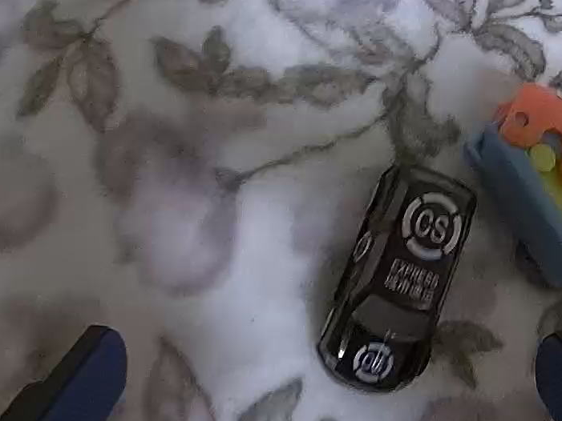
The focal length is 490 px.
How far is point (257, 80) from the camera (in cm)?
16.8
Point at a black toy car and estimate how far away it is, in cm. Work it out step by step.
Position in the image: (399, 278)
Opposite edges: (360, 391), (434, 171)
Size in pixels = sqrt((434 - 360)**2 + (391 - 171)**2) = 232 px
Physical size ~ 6.8 cm
Depth = focal length * physical size / size in pixels = 490 * 6.8 / 232 = 14.4 cm
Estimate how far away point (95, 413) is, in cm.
8.9
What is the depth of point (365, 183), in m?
0.163
